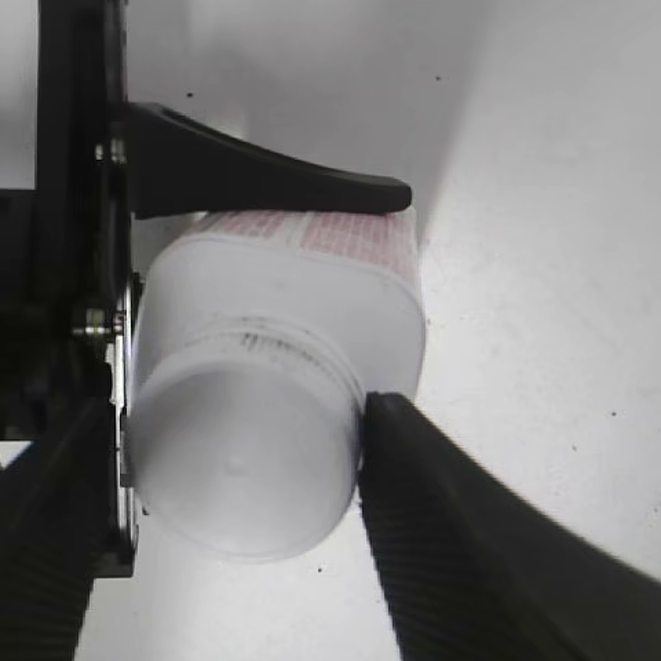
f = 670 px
Seen from the wrist camera, the cap at pixel (243, 462) is offset from the fingertips by 0.1 cm right.
From the viewpoint of this photo, the cap at pixel (243, 462) is 11.1 cm away.
